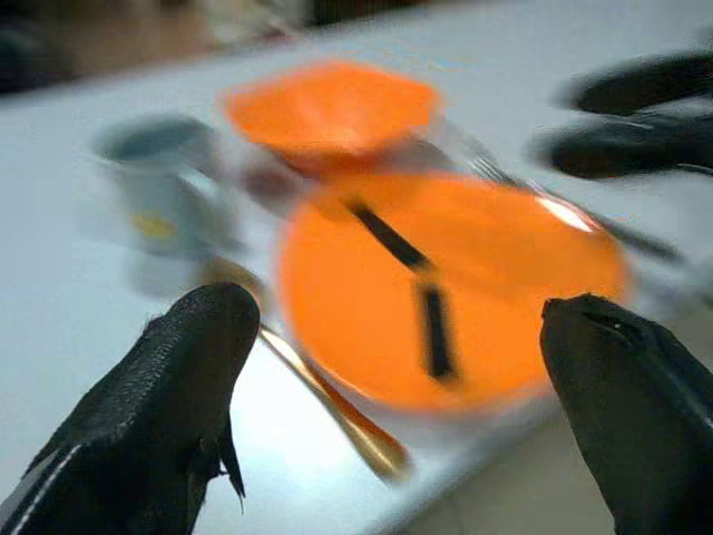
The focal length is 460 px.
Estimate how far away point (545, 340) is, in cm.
10.0
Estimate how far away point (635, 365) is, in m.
0.070
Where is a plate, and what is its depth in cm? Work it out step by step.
Pixel: (427, 326)
Endpoints: (281, 292), (625, 292)
Apparent span = 625 - 281 = 344 px
True span ≈ 22.4 cm
Depth = focal length * true span / apparent span = 460 * 22.4 / 344 = 30.0 cm
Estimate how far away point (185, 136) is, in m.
0.346
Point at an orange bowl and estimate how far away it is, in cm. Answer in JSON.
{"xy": [328, 114], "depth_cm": 46.0}
